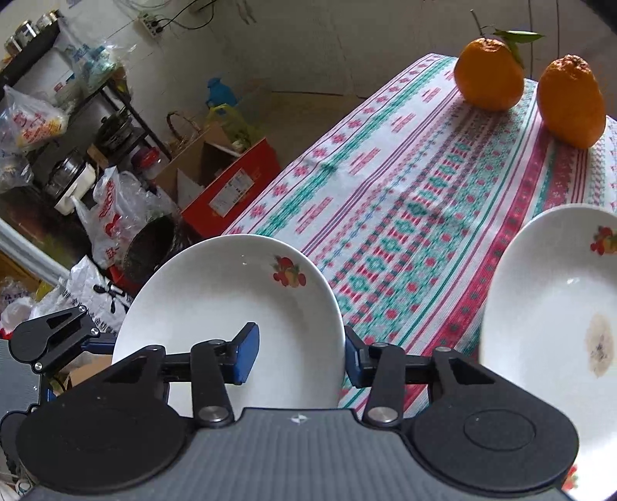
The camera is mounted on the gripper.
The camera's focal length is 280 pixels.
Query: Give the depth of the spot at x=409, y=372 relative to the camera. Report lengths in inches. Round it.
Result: 3 inches.
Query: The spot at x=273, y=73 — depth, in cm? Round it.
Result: 130 centimeters.
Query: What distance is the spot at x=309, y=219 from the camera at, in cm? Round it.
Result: 23 centimeters.
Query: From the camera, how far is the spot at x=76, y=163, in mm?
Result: 882 millimeters.
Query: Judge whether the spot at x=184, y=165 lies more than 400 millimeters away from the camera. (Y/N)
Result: Y.
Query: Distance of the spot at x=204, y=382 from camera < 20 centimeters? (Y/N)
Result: Y.
